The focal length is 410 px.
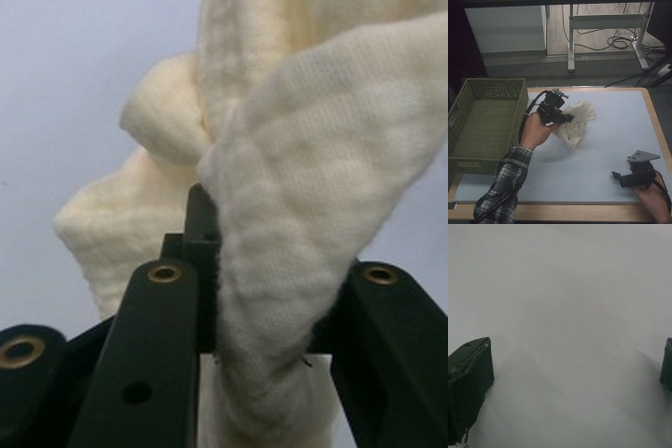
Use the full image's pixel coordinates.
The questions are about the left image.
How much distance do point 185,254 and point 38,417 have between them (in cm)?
4.4

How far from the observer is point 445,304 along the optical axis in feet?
0.862

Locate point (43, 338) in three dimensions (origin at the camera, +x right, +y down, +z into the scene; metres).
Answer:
(-0.028, 0.018, 0.062)

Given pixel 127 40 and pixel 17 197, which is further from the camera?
pixel 127 40

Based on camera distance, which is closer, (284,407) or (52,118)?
(284,407)

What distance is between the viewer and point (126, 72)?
0.963 ft

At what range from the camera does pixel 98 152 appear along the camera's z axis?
26.9 cm

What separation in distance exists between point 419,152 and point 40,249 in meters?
0.229

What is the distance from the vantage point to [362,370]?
7.0cm

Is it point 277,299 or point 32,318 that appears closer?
point 277,299

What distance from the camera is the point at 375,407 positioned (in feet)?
0.212

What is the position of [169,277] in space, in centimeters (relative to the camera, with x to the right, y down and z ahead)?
(-1.1, 1.1, 8.1)

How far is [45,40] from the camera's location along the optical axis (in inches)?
11.63

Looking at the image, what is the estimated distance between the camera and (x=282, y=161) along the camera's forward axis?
69mm

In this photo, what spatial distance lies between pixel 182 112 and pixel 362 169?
0.220 feet

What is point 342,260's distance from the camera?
0.228ft

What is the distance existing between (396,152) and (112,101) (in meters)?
0.257
